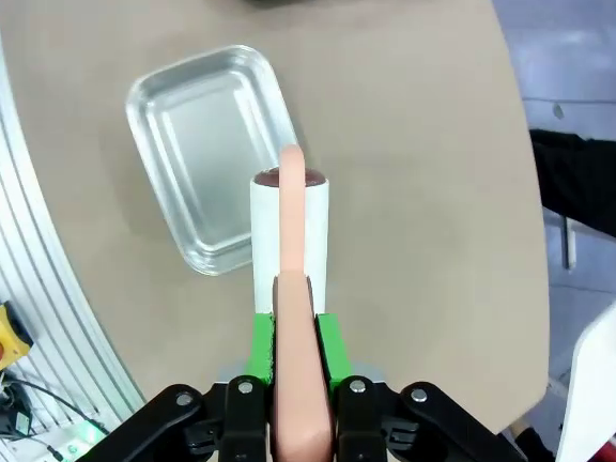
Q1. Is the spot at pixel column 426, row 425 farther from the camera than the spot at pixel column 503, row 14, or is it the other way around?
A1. The spot at pixel column 503, row 14

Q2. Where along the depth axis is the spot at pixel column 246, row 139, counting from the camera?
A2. 374 mm

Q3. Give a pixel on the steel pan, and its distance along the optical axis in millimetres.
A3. column 213, row 152, 368 mm

